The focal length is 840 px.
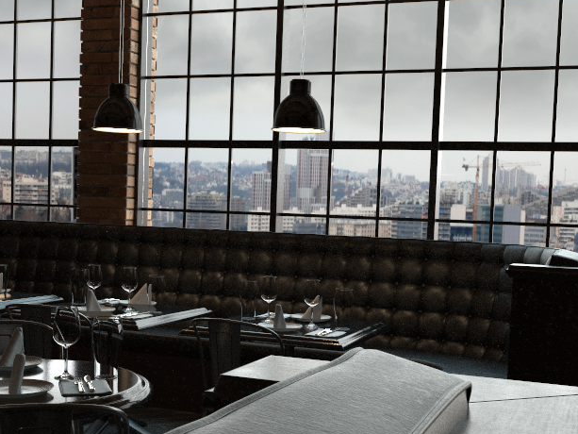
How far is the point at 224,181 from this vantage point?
668 centimetres

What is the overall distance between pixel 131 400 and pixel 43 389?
11.0 inches

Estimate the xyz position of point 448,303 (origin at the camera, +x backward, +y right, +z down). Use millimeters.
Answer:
(-5374, 1031, 558)

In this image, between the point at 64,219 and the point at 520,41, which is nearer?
the point at 520,41

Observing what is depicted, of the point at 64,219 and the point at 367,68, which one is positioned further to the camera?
the point at 64,219

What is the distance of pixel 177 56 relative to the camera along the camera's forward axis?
269 inches

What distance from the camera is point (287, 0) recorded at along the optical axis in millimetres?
6482

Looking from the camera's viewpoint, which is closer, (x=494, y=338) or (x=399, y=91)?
(x=494, y=338)

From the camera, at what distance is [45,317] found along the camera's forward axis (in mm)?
4094

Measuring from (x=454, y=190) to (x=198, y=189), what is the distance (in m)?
2.05

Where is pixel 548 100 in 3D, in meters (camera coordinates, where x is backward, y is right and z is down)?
(-5.79, 1.79, -0.80)

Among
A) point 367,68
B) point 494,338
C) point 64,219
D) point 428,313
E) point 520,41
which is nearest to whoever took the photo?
point 494,338

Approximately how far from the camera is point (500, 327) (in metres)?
5.05

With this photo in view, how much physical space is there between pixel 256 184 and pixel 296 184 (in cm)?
33

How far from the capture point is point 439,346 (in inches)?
210

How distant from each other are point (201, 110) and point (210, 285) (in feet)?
5.06

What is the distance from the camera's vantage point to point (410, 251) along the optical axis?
5.55m

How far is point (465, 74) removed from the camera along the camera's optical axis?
6.00 meters

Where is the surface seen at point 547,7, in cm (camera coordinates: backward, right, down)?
(-580, 177, -144)

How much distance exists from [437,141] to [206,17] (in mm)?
2143

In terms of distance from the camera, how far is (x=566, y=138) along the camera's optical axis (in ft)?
18.8

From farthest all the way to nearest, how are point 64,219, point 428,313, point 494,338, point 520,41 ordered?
point 64,219
point 520,41
point 428,313
point 494,338

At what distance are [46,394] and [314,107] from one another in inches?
88.9
